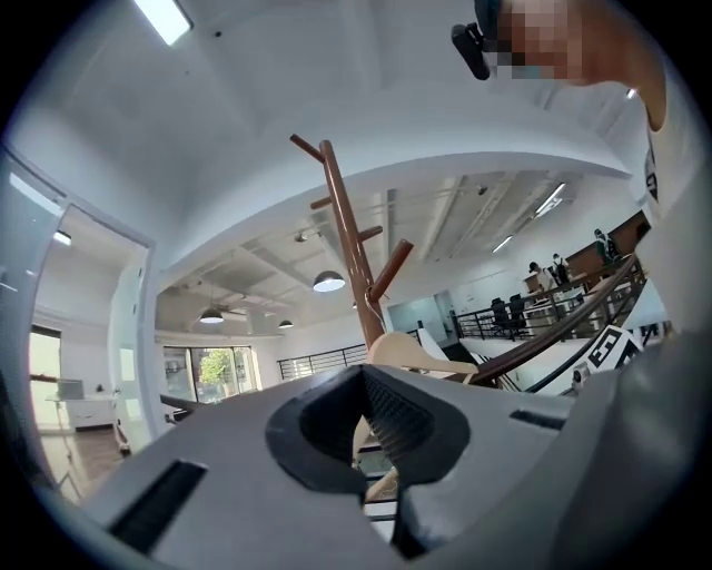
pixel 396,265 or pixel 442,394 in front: Pixel 442,394.
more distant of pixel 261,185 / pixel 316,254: Pixel 316,254.
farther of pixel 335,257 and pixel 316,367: Pixel 316,367.
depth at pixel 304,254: 12.9 ft.
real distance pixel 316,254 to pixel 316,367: 13.9 ft.
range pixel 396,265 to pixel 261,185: 4.5 ft.
